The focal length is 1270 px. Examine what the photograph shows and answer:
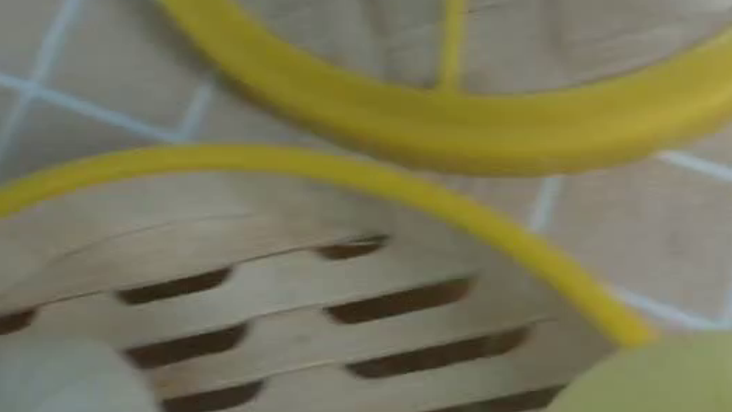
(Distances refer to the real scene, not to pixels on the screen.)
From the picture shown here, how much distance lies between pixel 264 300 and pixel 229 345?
0.013 metres

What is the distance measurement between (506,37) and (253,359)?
95 millimetres

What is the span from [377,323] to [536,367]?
0.117 ft

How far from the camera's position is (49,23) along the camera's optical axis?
35.6 cm

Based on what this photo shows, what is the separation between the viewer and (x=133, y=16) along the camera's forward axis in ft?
1.150

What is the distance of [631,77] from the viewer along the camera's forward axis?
0.962 ft

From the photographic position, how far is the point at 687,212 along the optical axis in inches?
12.37

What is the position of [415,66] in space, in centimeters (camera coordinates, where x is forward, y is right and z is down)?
(30.3, 1.2, -3.3)

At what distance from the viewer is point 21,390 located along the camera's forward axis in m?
0.254

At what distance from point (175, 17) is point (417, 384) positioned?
0.121 meters

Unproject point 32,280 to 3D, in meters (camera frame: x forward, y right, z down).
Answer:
(0.273, -0.072, 0.016)

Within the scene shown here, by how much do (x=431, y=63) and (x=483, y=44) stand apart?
13 millimetres

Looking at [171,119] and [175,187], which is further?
[171,119]

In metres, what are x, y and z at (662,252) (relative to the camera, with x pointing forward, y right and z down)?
(0.312, 0.071, 0.011)

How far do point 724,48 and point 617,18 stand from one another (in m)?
0.024

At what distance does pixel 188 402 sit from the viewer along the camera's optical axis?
281 mm

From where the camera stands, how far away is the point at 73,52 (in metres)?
0.350

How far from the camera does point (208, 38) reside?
1.065 ft

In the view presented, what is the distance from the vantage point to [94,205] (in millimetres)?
268
